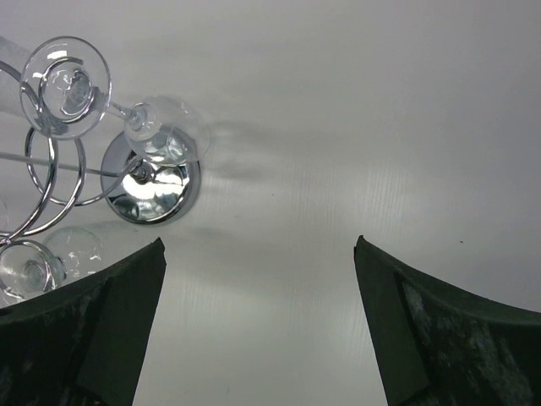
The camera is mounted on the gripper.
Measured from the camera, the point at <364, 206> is 16 inches away.
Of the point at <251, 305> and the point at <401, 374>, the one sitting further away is the point at <251, 305>.
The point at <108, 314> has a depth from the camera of 4 inches.
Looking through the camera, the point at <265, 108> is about 17 inches away.
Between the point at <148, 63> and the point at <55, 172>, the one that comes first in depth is the point at <55, 172>.
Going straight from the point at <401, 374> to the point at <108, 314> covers 3 inches.
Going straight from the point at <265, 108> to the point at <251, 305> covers 10 inches.
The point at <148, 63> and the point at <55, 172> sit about 12 inches from each other.
